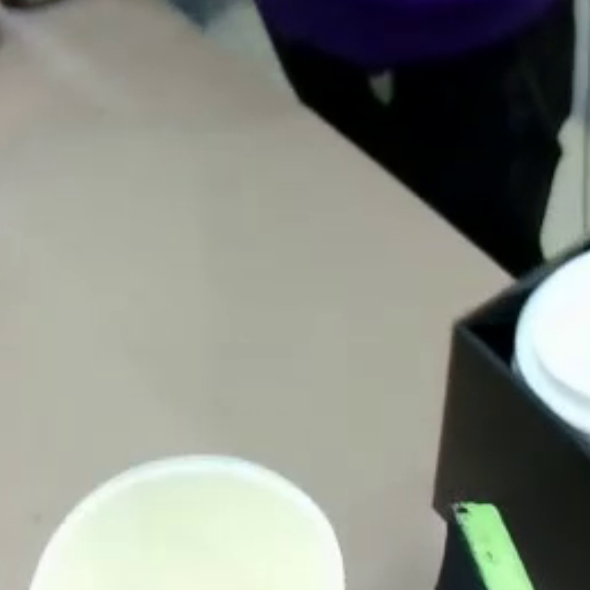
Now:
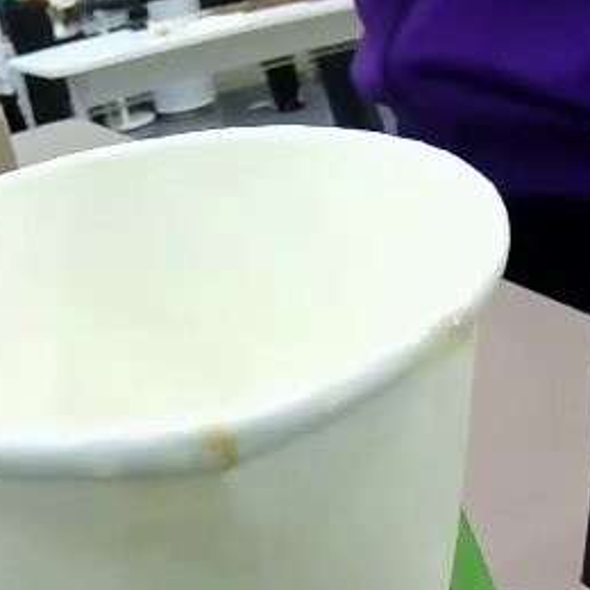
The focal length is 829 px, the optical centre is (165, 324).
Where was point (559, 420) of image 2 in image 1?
[436, 366]
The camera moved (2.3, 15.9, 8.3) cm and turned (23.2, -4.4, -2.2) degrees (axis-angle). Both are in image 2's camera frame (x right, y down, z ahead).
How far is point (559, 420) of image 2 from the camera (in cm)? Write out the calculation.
Same point in image 1: (436, 366)
Lens distortion: too large to triangulate
Depth: about 29.5 cm
